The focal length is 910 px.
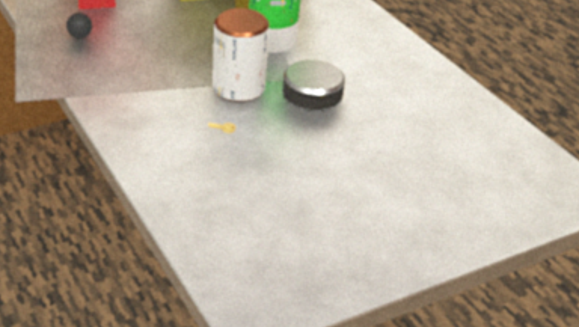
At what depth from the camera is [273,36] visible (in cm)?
135.5

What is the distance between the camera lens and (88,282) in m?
2.13

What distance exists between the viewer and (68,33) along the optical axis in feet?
4.51

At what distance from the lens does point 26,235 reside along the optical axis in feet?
7.33

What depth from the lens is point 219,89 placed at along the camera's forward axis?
126.1cm

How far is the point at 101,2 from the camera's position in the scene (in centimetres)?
143.6

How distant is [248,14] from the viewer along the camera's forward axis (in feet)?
4.06

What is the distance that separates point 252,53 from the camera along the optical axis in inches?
47.90

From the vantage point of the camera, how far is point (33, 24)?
1.39 metres
